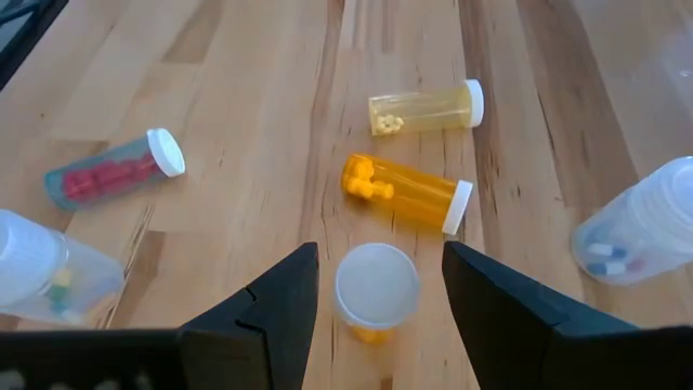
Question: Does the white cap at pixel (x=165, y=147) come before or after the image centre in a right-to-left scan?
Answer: After

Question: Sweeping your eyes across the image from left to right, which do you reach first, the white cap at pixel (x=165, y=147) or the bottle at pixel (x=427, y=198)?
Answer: The white cap

